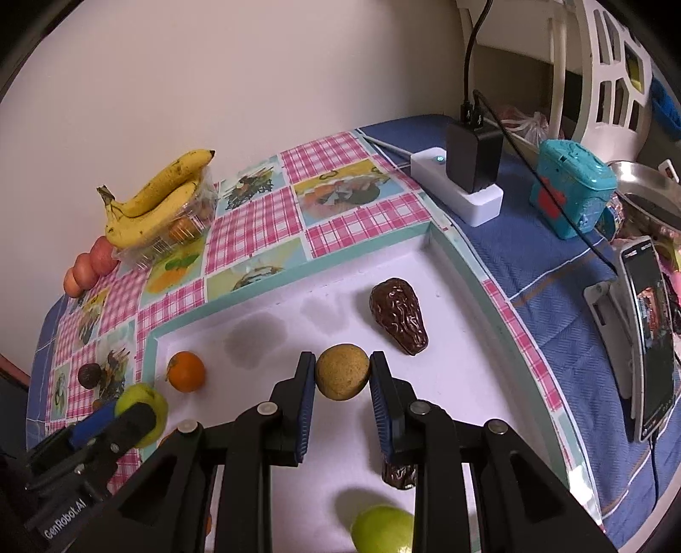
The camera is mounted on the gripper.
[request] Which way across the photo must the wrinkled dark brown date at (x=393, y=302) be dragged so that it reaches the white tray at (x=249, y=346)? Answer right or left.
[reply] left
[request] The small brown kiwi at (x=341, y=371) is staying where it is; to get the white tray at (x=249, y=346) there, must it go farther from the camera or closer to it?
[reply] closer
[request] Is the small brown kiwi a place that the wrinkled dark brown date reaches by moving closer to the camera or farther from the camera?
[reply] closer
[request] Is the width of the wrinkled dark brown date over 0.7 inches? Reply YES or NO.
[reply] YES
